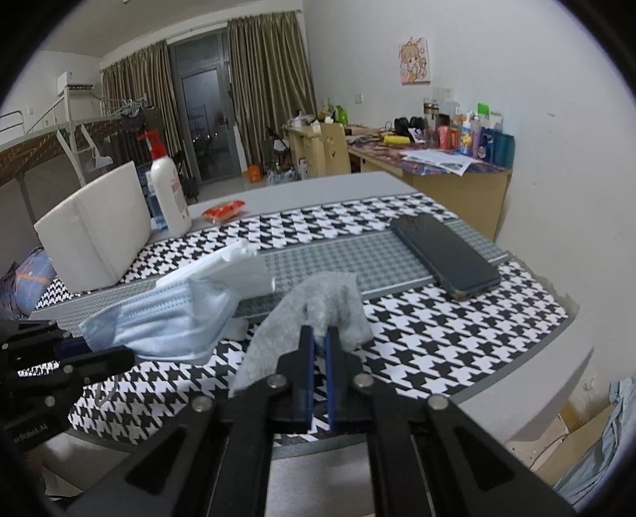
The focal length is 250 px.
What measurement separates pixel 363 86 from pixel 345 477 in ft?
7.659

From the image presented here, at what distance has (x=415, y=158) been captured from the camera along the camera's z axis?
703mm

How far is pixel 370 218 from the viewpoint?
36.5 centimetres

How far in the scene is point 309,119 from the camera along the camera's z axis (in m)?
2.499

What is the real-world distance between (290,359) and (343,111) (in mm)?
2681

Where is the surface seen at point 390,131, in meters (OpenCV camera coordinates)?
(0.406, -0.781, 1.166)

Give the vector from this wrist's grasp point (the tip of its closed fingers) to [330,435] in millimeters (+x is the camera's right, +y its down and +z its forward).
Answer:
(7, 70, 4)

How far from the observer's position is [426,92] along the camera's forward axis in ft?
3.308

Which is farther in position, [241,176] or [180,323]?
[241,176]

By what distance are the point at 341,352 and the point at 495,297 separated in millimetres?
212

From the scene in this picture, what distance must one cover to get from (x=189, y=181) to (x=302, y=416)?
11.750ft

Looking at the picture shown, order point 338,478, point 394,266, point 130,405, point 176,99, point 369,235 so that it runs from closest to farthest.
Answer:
point 338,478 < point 130,405 < point 394,266 < point 369,235 < point 176,99

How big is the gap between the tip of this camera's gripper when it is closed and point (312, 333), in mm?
19

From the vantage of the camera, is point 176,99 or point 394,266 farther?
point 176,99

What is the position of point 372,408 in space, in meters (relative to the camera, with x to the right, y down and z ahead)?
(0.017, 0.044, 0.068)

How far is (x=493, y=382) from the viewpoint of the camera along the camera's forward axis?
0.458 feet

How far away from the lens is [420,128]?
3.388ft

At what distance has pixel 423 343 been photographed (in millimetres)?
182

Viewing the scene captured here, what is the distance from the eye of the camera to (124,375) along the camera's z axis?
16.7cm

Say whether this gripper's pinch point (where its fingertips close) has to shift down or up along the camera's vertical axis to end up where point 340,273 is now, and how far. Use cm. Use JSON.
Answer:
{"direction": "up", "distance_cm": 3.5}

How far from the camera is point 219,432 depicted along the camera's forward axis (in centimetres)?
6.1

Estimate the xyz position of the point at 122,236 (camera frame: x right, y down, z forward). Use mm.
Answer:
(-330, -59, 309)

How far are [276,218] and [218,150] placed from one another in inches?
148.34

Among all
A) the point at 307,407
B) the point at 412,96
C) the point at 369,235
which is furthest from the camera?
the point at 412,96

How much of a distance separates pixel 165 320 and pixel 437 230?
31.3 cm

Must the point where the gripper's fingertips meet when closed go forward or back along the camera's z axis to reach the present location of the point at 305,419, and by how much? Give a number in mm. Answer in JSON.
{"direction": "back", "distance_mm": 65}

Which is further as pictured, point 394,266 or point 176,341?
point 394,266
